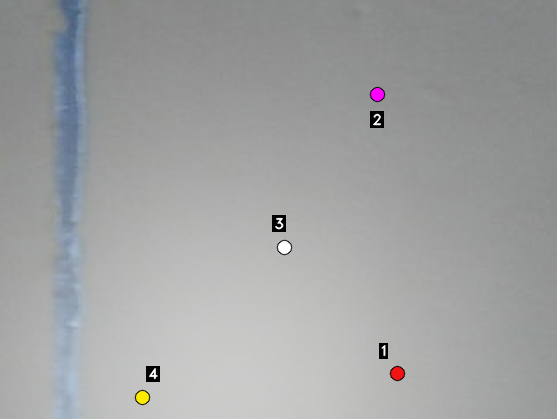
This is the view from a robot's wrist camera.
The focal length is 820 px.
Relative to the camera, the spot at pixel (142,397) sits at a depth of 9.3 inches.
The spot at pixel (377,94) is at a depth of 8.9 inches.
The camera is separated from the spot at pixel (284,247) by 9.1 inches.
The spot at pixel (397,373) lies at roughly 9.1 inches from the camera.
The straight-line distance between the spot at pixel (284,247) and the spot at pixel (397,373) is 1.8 inches.
